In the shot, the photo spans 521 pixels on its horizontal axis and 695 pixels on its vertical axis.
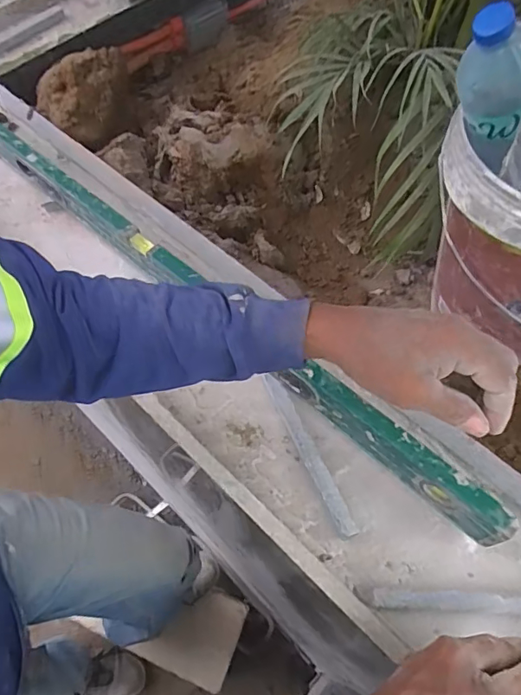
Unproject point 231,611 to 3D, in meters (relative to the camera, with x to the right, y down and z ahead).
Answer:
(-0.075, 0.615, 1.145)

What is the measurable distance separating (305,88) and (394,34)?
0.563 feet

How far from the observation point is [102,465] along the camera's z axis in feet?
4.84

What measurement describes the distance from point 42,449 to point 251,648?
2.703 ft

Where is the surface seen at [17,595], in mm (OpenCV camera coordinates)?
(-294, 296, 567)

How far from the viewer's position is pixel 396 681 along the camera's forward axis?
0.38 meters

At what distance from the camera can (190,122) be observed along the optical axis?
2.526 feet

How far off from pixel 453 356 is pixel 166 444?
4.083 feet

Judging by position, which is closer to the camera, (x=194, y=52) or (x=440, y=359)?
(x=440, y=359)

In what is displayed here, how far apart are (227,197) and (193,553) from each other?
58.5 centimetres

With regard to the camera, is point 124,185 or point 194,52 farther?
point 194,52

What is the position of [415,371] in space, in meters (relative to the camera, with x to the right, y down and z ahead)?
(0.101, 0.016, 0.335)

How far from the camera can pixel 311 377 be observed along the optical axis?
513mm

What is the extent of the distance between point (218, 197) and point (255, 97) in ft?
0.94

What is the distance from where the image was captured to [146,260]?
59.8cm

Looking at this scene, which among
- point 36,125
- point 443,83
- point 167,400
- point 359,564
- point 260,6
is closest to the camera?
point 359,564

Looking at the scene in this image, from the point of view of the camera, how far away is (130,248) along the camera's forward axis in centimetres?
61.4

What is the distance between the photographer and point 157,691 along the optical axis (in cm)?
115.6

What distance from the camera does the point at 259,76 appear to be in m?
1.01

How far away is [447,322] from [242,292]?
14.6 centimetres

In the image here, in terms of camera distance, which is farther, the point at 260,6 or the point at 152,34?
the point at 260,6

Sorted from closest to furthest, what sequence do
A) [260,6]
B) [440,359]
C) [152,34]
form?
[440,359] → [152,34] → [260,6]

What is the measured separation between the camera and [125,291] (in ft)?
1.23
